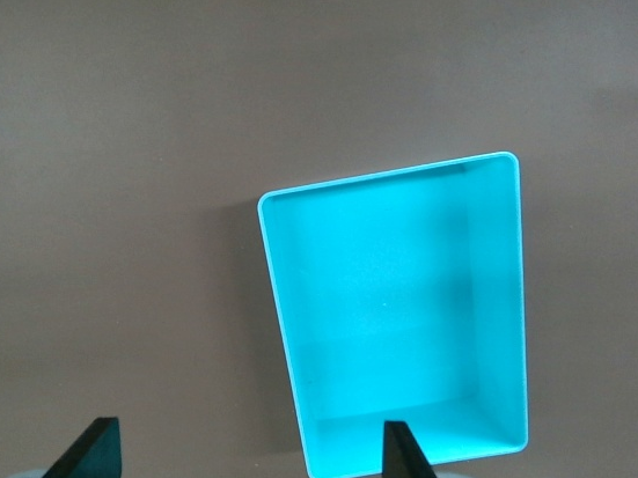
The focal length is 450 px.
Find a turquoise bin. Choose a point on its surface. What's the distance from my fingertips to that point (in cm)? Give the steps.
Where the fingertips would meet: pixel (255, 431), depth ≈ 16.4 cm
Turquoise bin: pixel (394, 265), depth ≈ 53.0 cm
Ahead = object depth − fingertip depth = 53.0 − 16.4 = 36.6 cm
Right of the fingertips ≈ 13.9 cm
Down from the fingertips ≈ -6.3 cm
Total distance = √(ahead² + right² + down²) = √(36.6² + 13.9² + (-6.3)²) = 39.7 cm
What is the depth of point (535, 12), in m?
0.47
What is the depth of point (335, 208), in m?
0.51
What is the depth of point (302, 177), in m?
0.51
